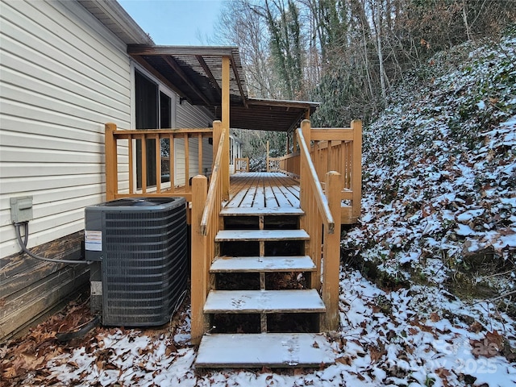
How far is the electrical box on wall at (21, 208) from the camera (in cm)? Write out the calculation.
Edge pixels: (21, 196), (21, 223)
True size ≈ 23.7 cm
Apparent size = 223 - 196 = 27 px
Focal length ≈ 290 px
Distance from the camera = focal length · true size / apparent size = 290 · 23.7 / 27 = 254.6 cm
